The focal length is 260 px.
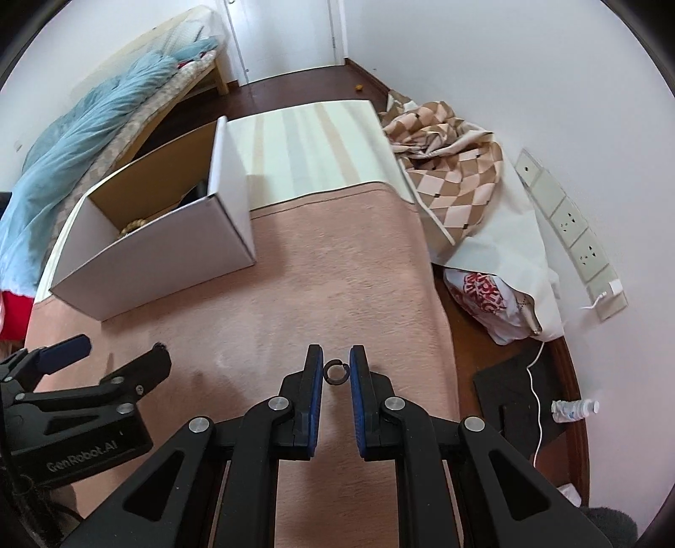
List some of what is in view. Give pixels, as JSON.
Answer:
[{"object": "dark ring", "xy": [336, 372]}]

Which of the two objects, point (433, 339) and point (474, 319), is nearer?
point (433, 339)

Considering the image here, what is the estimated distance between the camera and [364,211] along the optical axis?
19.9 centimetres

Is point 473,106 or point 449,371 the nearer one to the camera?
point 449,371

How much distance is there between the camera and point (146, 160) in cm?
17.7

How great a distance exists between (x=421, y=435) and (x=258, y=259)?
6.31 inches

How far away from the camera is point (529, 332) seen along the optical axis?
1.522 ft

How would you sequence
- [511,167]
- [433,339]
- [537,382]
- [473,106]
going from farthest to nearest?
[473,106], [511,167], [537,382], [433,339]

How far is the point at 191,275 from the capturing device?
0.169m

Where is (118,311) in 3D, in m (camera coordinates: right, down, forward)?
(-0.194, 0.022, 0.172)

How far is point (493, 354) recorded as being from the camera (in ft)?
1.761

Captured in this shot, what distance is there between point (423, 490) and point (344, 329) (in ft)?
0.379

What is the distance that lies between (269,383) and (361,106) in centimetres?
36.5

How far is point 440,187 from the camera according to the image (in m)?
0.562

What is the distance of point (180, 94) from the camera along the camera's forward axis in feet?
2.795

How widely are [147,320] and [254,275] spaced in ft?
0.337

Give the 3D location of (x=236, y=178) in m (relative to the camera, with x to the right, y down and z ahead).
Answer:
(-0.077, -0.085, 0.180)

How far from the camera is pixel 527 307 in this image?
40.5 cm
